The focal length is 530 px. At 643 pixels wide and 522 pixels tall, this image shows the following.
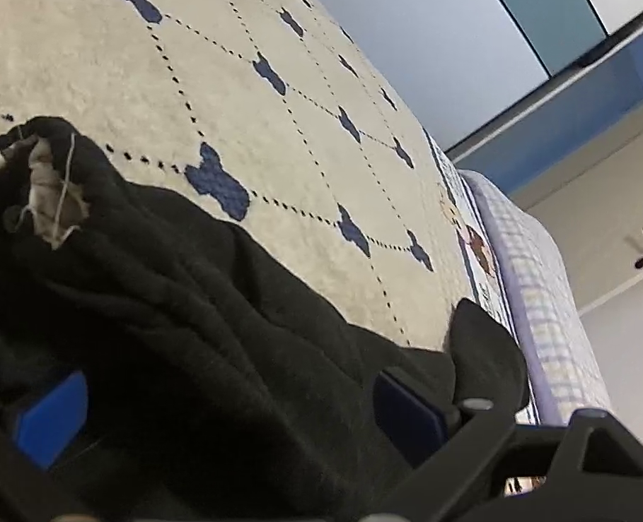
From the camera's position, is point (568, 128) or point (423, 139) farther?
point (568, 128)

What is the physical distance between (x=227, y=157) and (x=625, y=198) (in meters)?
2.461

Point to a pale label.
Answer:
[54,204]

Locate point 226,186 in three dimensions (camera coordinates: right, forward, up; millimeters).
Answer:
(-68, 374, 53)

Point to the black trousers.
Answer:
(163,304)

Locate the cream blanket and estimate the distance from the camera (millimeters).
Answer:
(163, 49), 413 millimeters

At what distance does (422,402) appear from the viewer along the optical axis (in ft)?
0.404

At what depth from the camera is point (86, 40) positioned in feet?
1.055

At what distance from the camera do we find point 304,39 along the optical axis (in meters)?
0.843

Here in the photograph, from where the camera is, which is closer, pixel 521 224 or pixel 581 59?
pixel 521 224

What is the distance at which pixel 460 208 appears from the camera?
45.42 inches

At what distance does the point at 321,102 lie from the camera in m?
0.715

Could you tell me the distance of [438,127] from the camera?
1.892 metres

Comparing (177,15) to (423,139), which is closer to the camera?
(177,15)

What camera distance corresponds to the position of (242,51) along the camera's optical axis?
0.572 m

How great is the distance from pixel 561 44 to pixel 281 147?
163.4cm

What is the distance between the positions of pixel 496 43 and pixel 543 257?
78.8 cm

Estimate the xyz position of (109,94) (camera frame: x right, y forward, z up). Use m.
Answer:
(-0.136, 0.314, 0.110)

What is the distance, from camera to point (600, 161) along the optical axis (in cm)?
254.2

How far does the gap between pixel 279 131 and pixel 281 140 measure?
0.048 ft
